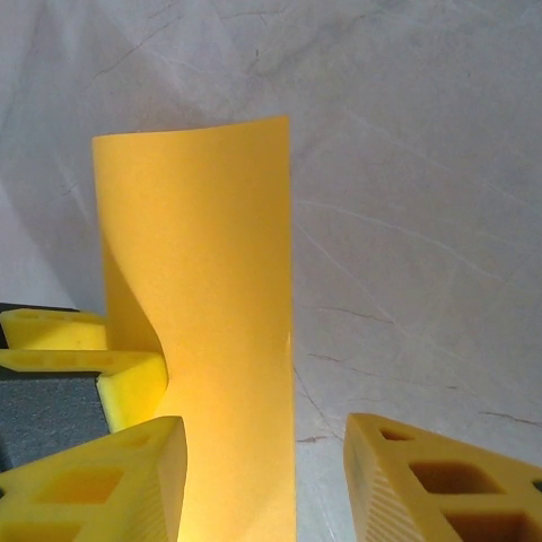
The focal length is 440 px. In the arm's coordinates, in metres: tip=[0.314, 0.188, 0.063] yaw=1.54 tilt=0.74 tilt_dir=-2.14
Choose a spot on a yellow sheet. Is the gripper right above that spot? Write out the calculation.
Yellow sheet: pixel (195, 200)
Spot straight below the gripper: (370, 373)
Gap right in the picture ≈ -0.071 m
Gap up in the picture ≈ 0.055 m
Picture right, in the arm's axes = (cos(yaw), sin(yaw)) = (cos(1.54), sin(1.54)) = (0.031, 1.000)
Picture up, in the arm's axes = (-sin(yaw), cos(yaw)) = (-1.000, 0.031)
Move = gap right * picture right + gap up * picture up = -0.071 * (0.031, 1.000) + 0.055 * (-1.000, 0.031) = (-0.057, -0.069) m
Goal = tip + move = (0.314, 0.188) + (-0.057, -0.069) = (0.257, 0.119) m
Length of the move = sqrt((-0.057)^2 + (-0.069)^2) = 0.089 m
Lined up (within 0.02 m)? 0.089 >= 0.02, so no
